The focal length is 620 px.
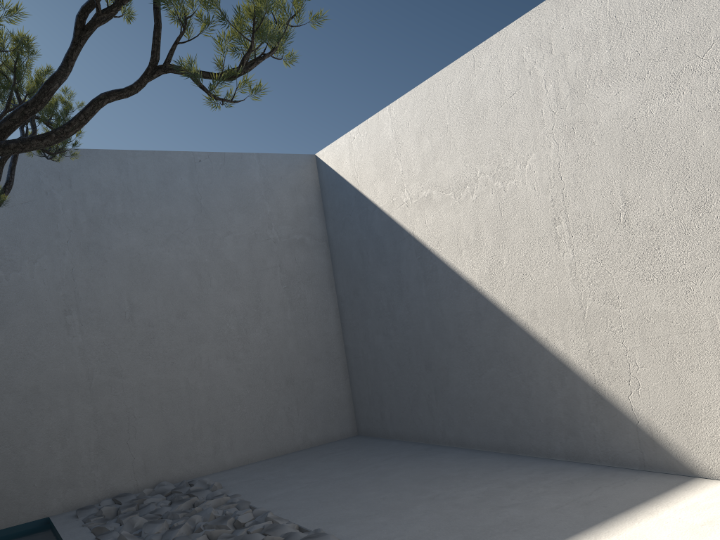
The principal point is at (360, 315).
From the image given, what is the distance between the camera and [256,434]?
215 inches

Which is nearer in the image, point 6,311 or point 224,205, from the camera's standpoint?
point 6,311

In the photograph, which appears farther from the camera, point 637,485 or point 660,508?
point 637,485

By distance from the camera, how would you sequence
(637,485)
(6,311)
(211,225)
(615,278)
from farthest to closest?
(211,225)
(6,311)
(615,278)
(637,485)

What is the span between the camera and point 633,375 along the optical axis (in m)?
3.45

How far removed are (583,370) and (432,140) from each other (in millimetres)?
2016

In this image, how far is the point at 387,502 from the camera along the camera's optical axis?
3.61 metres

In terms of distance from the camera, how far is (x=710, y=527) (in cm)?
255

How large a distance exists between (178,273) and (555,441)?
10.7 feet

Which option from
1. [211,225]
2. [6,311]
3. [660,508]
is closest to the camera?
[660,508]

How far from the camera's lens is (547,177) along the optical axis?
3.78 meters

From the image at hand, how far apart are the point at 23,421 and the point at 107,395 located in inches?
23.6

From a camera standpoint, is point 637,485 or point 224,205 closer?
point 637,485

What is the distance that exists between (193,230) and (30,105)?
3.94m

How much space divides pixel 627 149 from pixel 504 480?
78.1 inches

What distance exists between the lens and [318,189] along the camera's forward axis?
6033 millimetres

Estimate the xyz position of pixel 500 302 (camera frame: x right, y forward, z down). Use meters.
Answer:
(0.95, 4.23, -0.08)

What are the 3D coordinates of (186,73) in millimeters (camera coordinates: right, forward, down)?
(-376, 1351, -525)

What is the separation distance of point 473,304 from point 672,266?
4.90 ft

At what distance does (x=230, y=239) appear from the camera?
5507 mm

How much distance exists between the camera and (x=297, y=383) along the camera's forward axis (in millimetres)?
5714

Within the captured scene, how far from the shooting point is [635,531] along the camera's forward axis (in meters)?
2.63

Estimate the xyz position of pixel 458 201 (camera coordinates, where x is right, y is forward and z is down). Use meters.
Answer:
(0.70, 4.45, -0.81)
